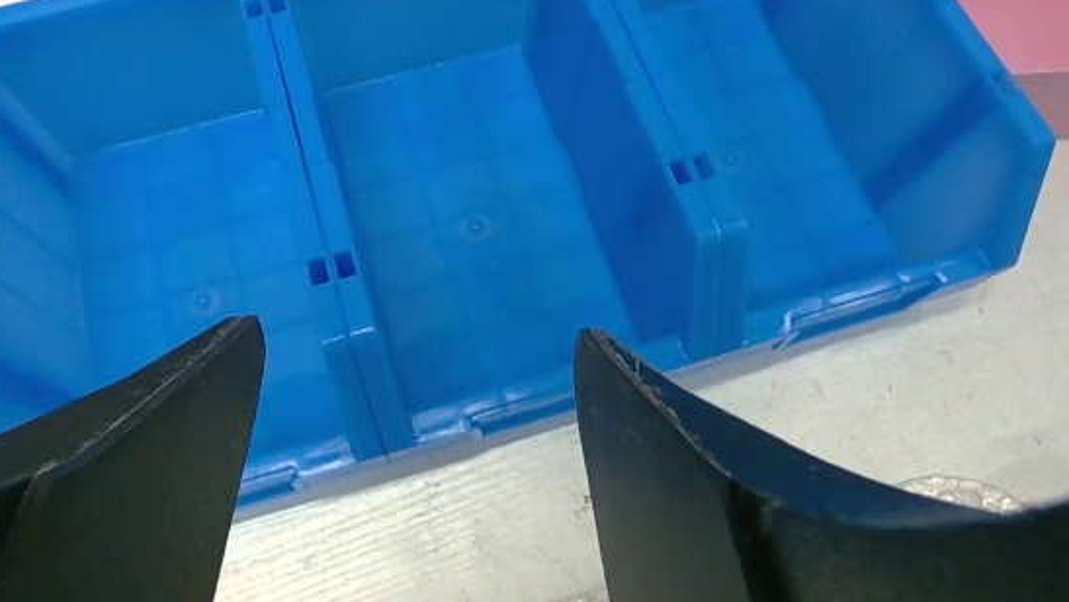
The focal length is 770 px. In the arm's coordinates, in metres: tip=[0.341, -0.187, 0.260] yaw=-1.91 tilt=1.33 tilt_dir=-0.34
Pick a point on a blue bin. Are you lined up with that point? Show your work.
Blue bin: pixel (124, 206)
Going straight down, the gripper lands at: (434, 504)
Error right in the picture ~ -0.178 m
Error up in the picture ~ 0.159 m
Picture right, in the arm's axes = (cos(yaw), sin(yaw)) = (cos(-1.91), sin(-1.91)) = (-0.333, -0.943)
Picture up, in the arm's axes = (-sin(yaw), cos(yaw)) = (0.943, -0.333)
Move = error right * picture right + error up * picture up = -0.178 * (-0.333, -0.943) + 0.159 * (0.943, -0.333) = (0.209, 0.115) m
New position = tip + move = (0.341, -0.187) + (0.209, 0.115) = (0.550, -0.072) m
Length of the move = sqrt(0.209**2 + 0.115**2) = 0.239 m
Lined up (within 0.02 m)? 0.239 >= 0.02, so no
